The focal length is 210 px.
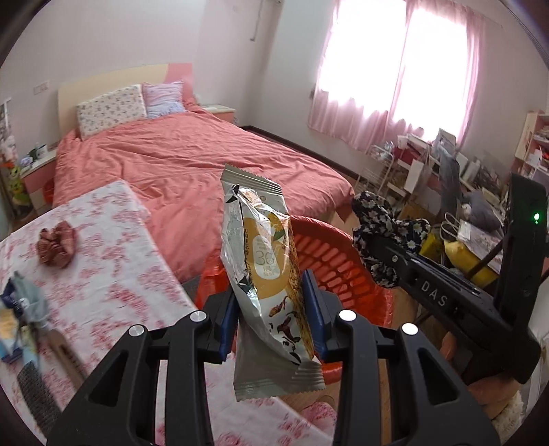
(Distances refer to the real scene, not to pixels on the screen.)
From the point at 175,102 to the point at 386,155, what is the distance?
2.13m

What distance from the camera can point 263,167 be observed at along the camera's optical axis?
1082mm

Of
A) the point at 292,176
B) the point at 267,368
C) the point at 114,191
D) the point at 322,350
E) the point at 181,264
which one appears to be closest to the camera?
the point at 322,350

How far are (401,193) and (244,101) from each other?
243.3 cm

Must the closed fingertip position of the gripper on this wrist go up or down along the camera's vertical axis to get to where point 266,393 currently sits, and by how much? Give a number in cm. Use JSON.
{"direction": "down", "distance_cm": 5.4}

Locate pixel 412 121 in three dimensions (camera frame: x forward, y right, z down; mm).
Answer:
(1629, 1423, -1050)

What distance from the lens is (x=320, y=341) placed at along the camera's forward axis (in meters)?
0.07

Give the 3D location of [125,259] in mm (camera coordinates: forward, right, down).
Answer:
(235, -202, 48)

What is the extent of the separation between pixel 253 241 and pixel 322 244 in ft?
1.01

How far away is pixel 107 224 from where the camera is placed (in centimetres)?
27.2

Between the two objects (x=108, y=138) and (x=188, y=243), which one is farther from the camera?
(x=108, y=138)

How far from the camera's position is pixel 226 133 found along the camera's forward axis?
4.756 feet

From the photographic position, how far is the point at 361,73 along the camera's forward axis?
5.685ft

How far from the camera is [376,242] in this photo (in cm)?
16.9

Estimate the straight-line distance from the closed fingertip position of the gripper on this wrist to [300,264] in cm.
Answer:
31.6

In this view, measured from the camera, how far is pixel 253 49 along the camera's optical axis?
2.21 m

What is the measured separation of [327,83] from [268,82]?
0.94 m

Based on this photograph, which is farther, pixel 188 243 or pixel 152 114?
pixel 152 114

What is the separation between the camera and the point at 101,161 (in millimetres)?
915

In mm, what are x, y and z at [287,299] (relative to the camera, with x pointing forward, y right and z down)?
(100, 7, 37)

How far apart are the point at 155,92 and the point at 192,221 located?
181.6 cm

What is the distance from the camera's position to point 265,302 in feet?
0.30

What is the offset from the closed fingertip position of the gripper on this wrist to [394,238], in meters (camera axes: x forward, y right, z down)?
(0.030, 0.105, -0.023)

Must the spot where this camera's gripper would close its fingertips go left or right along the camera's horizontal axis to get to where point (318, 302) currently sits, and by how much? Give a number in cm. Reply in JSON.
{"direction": "right", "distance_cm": 2.0}

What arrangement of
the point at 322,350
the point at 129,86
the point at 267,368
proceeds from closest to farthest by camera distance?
the point at 322,350 < the point at 267,368 < the point at 129,86

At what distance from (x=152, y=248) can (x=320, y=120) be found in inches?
99.19

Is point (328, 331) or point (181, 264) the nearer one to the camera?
point (328, 331)
